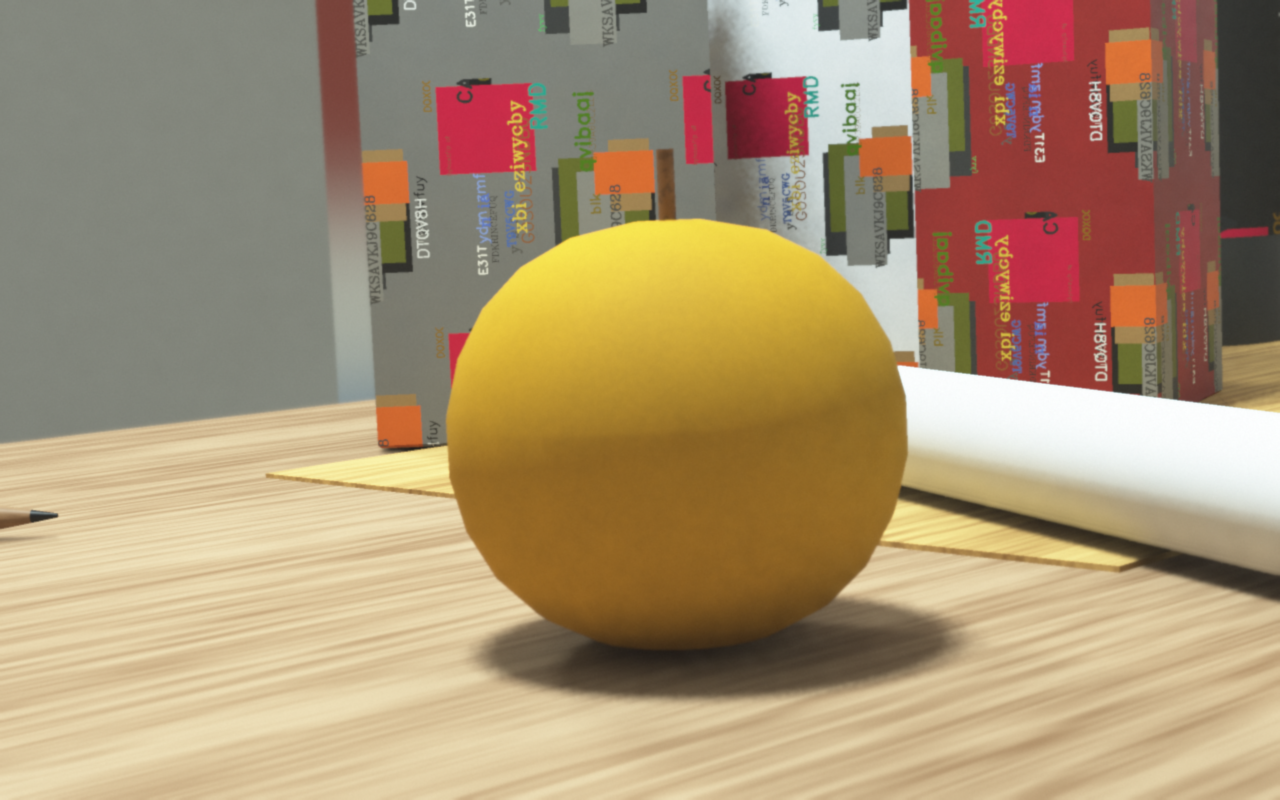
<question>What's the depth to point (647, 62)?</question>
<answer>~0.532 m.</answer>
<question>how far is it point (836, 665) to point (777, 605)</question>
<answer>~0.012 m.</answer>
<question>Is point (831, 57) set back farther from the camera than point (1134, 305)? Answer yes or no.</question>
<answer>Yes.</answer>
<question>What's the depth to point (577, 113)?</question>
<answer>~0.534 m.</answer>
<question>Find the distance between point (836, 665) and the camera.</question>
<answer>~0.278 m.</answer>
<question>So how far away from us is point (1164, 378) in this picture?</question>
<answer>~0.532 m.</answer>
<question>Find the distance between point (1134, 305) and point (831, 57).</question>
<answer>~0.137 m.</answer>
